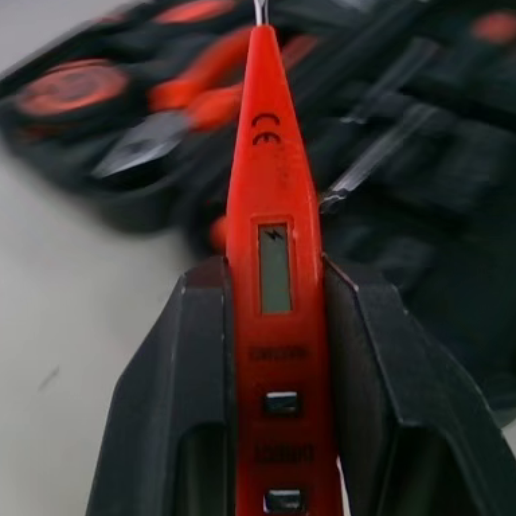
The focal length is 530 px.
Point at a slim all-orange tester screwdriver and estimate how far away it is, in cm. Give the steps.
Position in the image: (286, 477)
Edge pixels: (229, 265), (322, 262)
Size in pixels = sqrt((322 - 229)^2 + (265 - 262)^2) = 93 px
Real size: about 1.5 cm
Depth = focal length * real size / size in pixels = 530 * 1.5 / 93 = 8.5 cm
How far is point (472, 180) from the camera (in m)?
0.204
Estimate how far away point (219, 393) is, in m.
0.062
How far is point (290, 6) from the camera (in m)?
0.290
